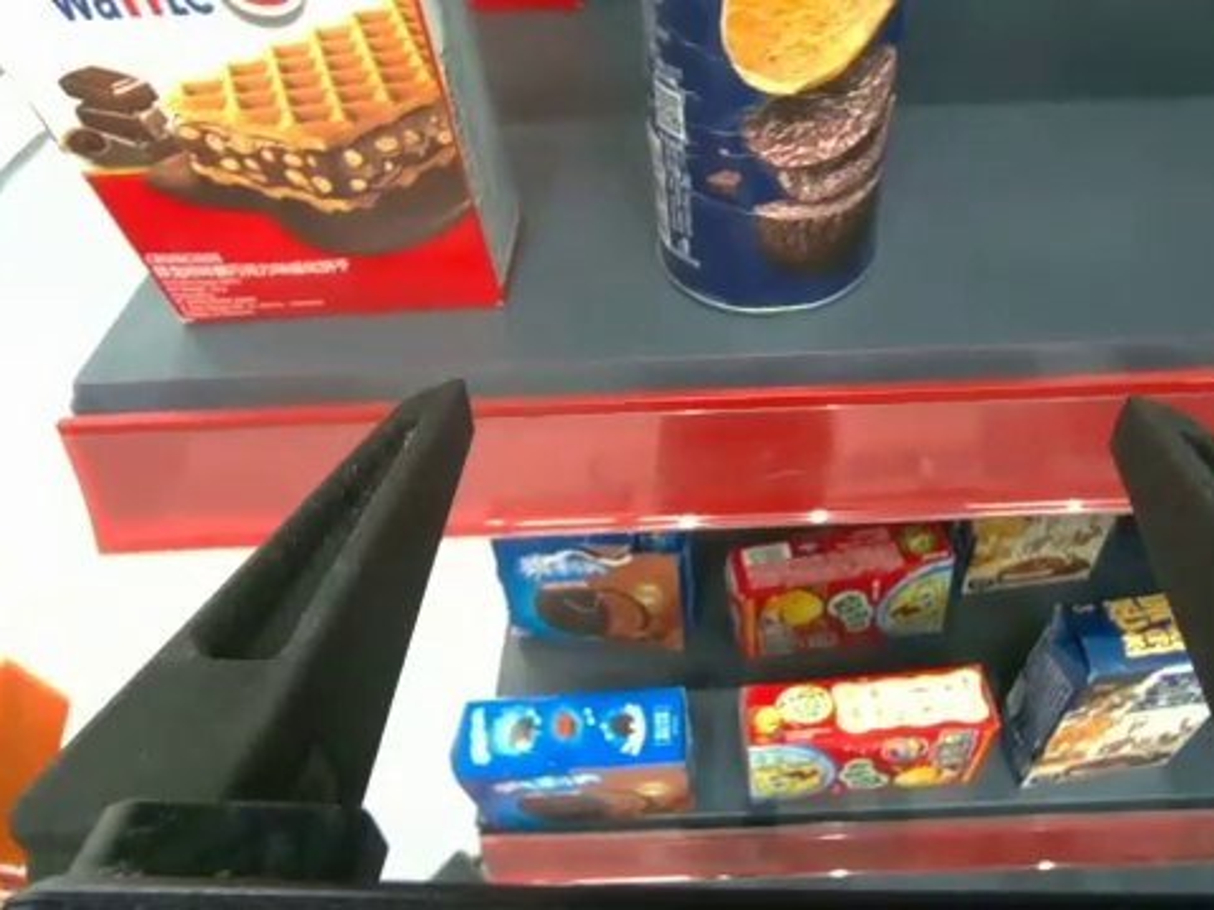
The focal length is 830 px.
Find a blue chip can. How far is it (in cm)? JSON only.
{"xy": [767, 155], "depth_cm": 19.8}
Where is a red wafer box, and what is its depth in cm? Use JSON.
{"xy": [863, 731], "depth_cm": 47.0}
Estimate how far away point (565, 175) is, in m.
0.280
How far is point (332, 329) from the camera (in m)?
0.233
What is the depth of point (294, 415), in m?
0.217
